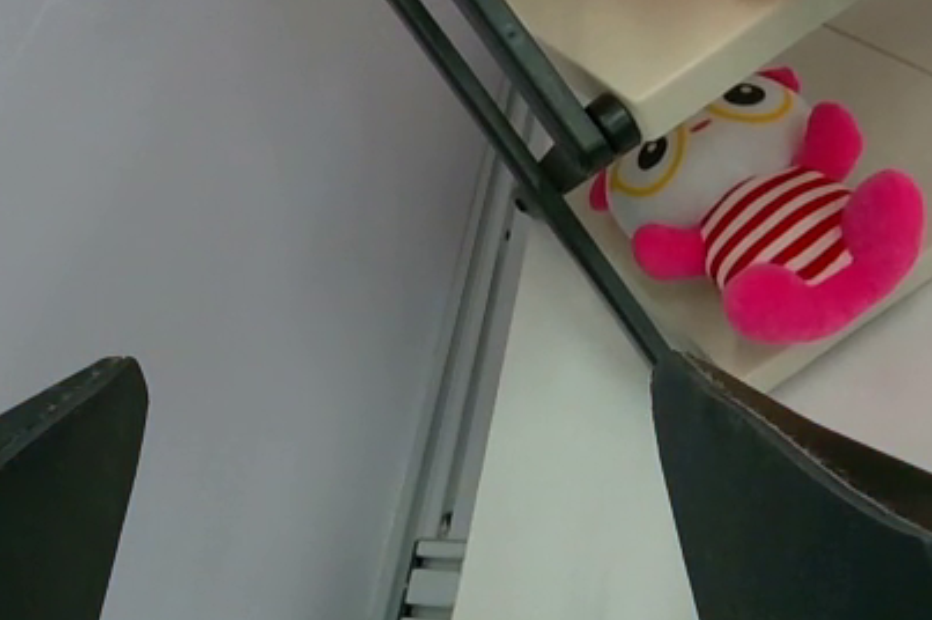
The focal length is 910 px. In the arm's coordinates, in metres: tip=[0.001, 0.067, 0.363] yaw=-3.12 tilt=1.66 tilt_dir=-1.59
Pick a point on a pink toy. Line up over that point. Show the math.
Pink toy: at (738, 200)
Where the gripper would land: below the picture
Gap right in the picture: about 0.078 m
Gap up in the picture: about 0.268 m
Picture right, in the arm's axes = (cos(yaw), sin(yaw)) = (cos(-3.12), sin(-3.12)) = (-1.000, -0.022)
Picture up, in the arm's axes = (-sin(yaw), cos(yaw)) = (0.022, -1.000)
Move = gap right * picture right + gap up * picture up = 0.078 * (-1.000, -0.022) + 0.268 * (0.022, -1.000) = (-0.072, -0.270) m
Goal = tip + move = (0.001, 0.067) + (-0.072, -0.270) = (-0.071, -0.203) m
Length of the move = sqrt((-0.072)^2 + (-0.270)^2) = 0.279 m
Lined up before the move (within 0.02 m)? 0.279 >= 0.02, so no
